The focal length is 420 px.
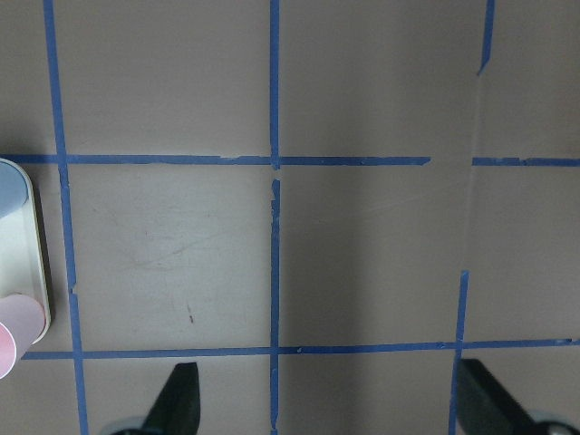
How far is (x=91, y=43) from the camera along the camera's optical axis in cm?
44.8

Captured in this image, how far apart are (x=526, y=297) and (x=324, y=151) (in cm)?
32.5

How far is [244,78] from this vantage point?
467 mm

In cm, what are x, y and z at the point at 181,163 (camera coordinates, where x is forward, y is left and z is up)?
(47.7, 12.6, 6.3)

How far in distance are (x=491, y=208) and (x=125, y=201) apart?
0.438m

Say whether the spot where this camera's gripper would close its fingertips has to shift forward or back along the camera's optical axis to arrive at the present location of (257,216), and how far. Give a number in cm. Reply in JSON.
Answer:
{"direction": "forward", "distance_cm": 33.6}

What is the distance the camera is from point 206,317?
0.515 meters

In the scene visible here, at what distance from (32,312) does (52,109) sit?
0.741ft

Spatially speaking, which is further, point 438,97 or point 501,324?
point 501,324

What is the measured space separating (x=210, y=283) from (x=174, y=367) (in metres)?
0.117

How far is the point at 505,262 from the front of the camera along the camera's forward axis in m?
0.532

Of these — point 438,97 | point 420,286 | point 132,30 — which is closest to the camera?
point 132,30

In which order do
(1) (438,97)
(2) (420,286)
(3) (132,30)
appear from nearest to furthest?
(3) (132,30), (1) (438,97), (2) (420,286)

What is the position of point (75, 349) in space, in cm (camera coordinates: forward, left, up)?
(51.0, 26.3, -15.8)

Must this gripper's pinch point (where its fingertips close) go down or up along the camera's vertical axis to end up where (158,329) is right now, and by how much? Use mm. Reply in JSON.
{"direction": "down", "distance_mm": 77}

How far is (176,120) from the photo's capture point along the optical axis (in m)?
0.469

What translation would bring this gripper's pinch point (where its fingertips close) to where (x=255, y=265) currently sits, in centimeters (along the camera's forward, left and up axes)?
(34.7, 5.8, 0.1)

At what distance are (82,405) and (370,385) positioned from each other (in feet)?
1.200

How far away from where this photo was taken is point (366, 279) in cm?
52.1

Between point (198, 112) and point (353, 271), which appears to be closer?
point (198, 112)

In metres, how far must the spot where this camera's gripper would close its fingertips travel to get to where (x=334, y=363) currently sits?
0.403

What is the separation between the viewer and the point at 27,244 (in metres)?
0.478

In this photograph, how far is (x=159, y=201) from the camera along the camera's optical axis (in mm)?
485

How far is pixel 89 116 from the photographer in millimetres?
462

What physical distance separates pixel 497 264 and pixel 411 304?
4.74 inches

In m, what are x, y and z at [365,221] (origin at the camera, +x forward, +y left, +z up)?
(0.508, -0.088, -0.003)

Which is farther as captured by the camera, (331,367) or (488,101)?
(331,367)
